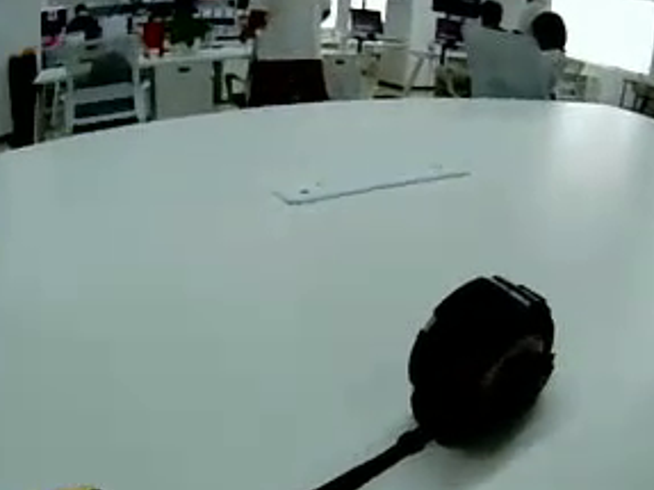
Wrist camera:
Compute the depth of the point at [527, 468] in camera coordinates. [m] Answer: 0.227
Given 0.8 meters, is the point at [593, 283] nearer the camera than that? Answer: yes
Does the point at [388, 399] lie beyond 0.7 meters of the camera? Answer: no
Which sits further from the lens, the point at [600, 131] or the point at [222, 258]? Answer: point at [600, 131]
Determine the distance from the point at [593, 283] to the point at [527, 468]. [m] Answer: 0.243
